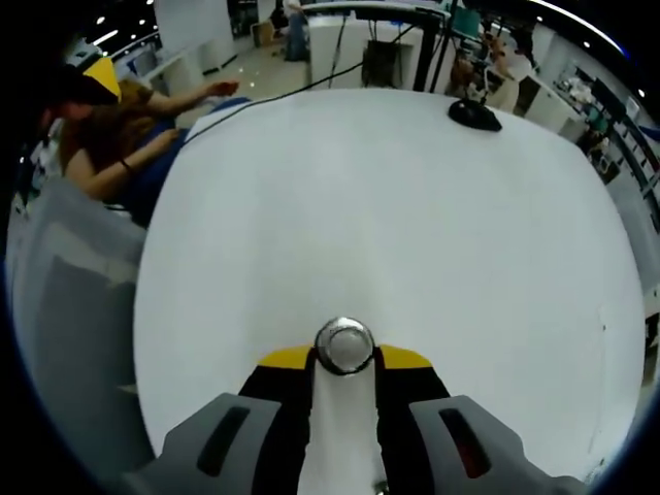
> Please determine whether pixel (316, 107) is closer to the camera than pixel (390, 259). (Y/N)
N
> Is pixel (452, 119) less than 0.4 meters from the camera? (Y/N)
Y
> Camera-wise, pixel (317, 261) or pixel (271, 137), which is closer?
Pixel (317, 261)
